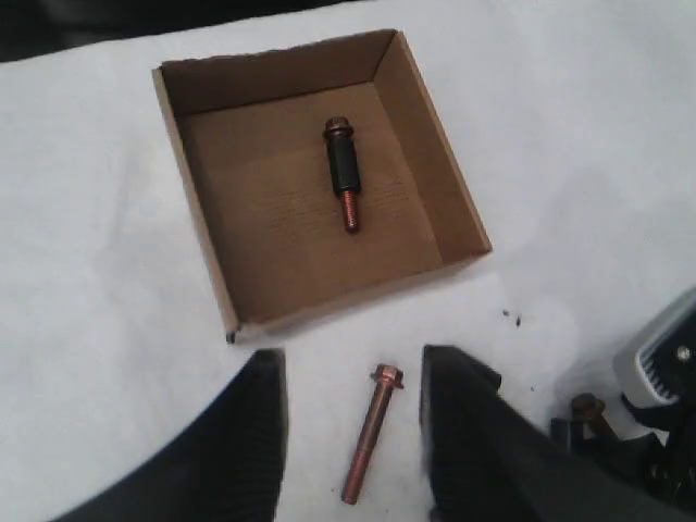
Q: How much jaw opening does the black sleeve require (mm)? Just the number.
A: 17
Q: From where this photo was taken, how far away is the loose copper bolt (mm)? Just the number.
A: 295
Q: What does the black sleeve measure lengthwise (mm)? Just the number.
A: 35
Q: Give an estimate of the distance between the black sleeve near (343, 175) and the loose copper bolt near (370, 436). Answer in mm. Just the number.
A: 153
